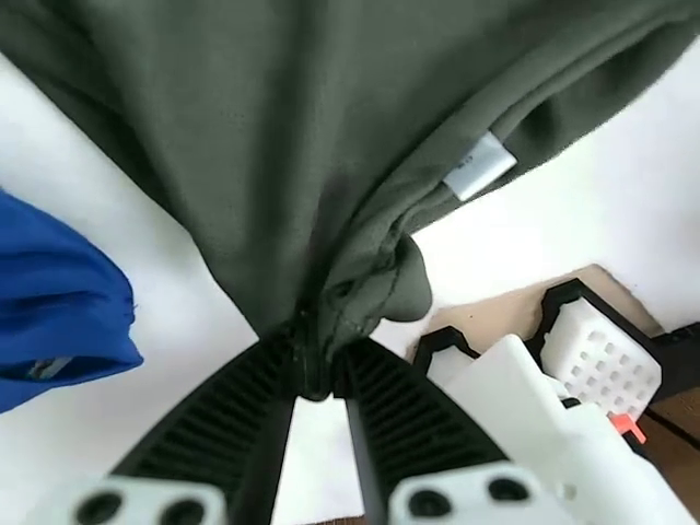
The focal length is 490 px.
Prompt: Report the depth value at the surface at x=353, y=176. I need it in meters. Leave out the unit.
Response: 0.15

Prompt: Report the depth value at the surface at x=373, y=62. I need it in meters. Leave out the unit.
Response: 0.14

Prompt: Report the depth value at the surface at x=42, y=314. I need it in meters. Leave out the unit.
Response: 0.15

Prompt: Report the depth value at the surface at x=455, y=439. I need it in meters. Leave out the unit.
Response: 0.09

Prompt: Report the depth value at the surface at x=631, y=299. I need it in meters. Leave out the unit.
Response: 0.21

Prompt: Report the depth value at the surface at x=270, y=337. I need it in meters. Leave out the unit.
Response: 0.12

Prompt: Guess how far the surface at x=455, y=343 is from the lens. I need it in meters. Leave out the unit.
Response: 0.21

